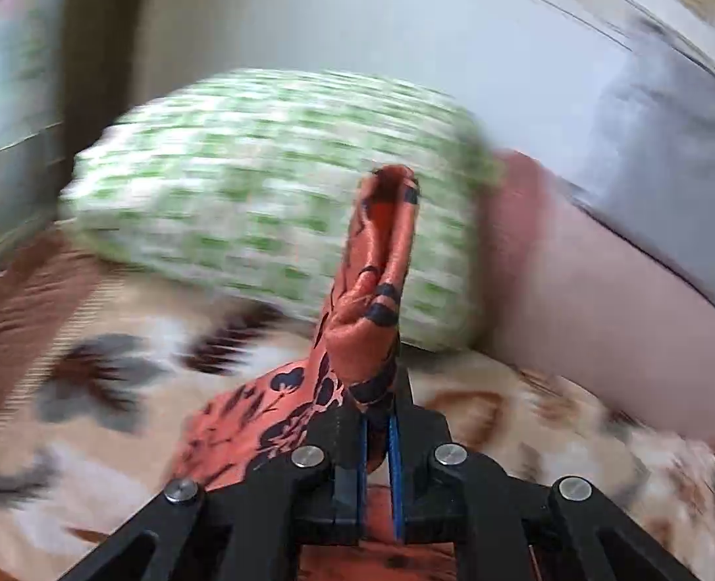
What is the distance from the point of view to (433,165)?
1.521 ft

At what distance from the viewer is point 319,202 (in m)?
0.41

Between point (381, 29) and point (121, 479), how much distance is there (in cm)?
79.9

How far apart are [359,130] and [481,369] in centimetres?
35.7

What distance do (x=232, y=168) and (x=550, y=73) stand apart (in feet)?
1.91

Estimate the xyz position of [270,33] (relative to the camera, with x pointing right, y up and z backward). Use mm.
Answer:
(-188, 540, -717)

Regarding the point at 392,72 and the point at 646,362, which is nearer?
the point at 646,362

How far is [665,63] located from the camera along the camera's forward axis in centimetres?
43.8

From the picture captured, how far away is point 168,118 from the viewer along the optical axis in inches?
16.62

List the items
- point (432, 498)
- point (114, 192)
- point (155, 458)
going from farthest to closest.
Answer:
point (114, 192)
point (155, 458)
point (432, 498)

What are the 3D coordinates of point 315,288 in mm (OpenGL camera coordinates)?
(-44, 2, -424)

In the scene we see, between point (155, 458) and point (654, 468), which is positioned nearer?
point (155, 458)

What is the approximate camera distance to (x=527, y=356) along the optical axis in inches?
22.46

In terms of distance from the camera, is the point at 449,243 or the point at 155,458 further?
the point at 449,243

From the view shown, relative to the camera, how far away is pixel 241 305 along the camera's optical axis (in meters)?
0.47

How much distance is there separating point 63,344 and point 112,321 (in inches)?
2.62

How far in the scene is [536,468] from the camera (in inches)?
17.41

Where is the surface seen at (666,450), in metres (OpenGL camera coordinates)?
(0.539, -0.291, -0.516)

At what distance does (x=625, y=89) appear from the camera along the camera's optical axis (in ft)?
1.65

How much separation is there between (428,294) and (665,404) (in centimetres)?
51.9

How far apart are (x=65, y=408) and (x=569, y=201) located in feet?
2.49

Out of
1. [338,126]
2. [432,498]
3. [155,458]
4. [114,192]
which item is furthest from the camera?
[338,126]

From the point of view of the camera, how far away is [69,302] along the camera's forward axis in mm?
382
